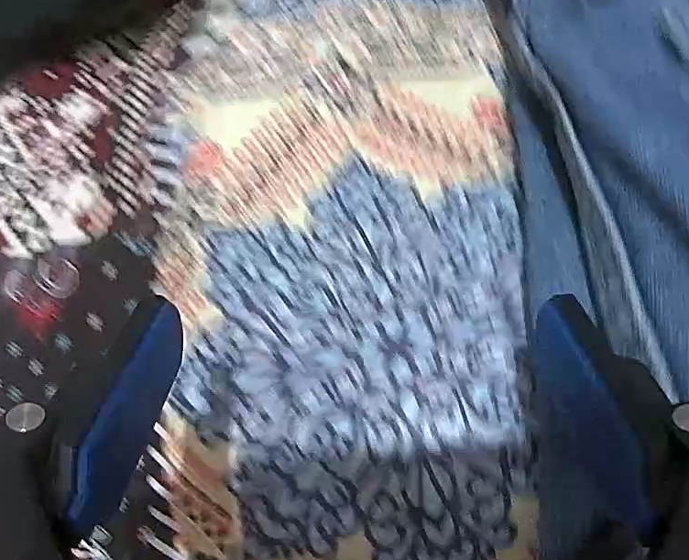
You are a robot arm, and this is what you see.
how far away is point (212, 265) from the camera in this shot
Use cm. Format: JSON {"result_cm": 18.2}
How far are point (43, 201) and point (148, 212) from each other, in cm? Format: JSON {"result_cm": 7.0}
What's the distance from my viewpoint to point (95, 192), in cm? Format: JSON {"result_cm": 23.5}
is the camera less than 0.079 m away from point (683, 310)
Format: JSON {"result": false}
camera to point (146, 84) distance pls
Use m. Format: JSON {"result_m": 0.250}
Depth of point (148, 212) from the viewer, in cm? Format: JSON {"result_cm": 21.9}
